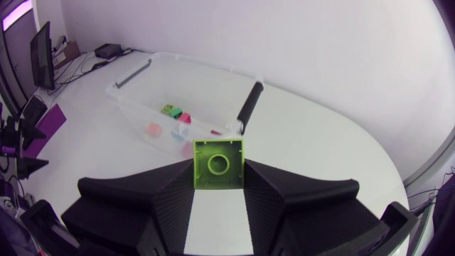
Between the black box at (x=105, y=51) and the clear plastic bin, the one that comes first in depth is the clear plastic bin.
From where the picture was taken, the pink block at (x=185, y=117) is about 41.3 centimeters away.
